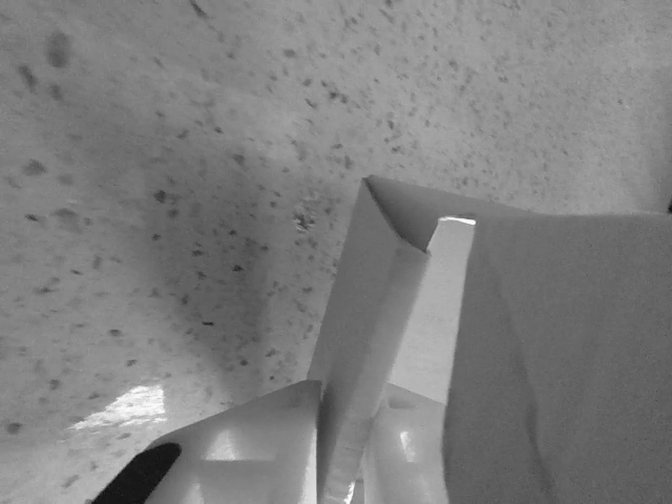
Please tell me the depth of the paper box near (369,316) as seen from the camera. 7.0 centimeters
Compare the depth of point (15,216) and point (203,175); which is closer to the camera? point (15,216)
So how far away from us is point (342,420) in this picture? 7.2 centimeters
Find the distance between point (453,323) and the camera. 11.0 centimeters
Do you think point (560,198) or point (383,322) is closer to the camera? point (383,322)
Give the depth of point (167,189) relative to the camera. 8.5 centimeters
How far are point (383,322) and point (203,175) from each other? 5.2 centimeters
